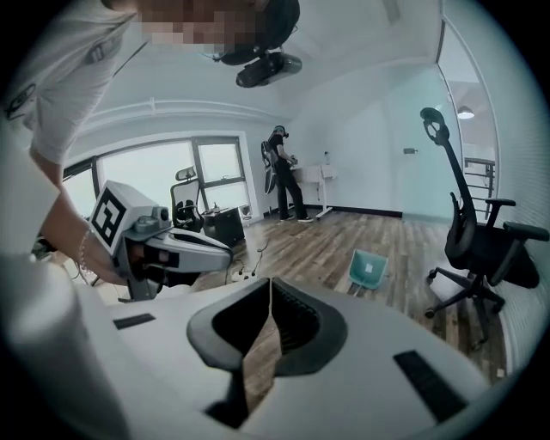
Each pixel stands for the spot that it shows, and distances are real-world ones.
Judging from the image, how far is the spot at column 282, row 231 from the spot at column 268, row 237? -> About 25.3 centimetres.
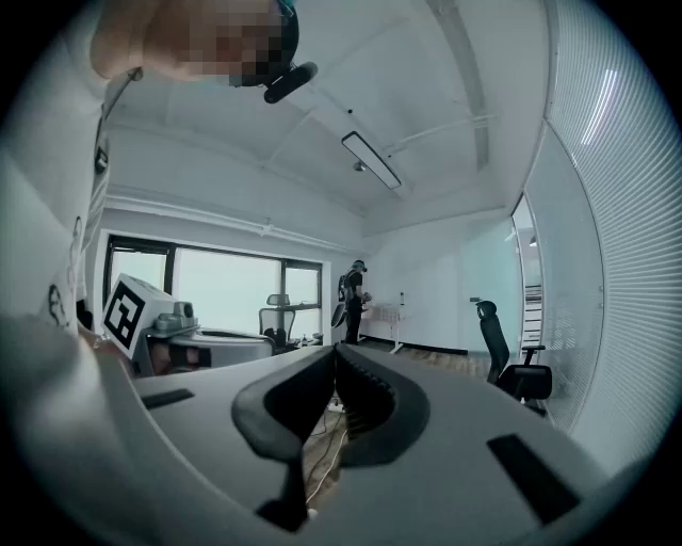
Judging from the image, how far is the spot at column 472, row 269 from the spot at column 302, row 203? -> About 326.5 centimetres.
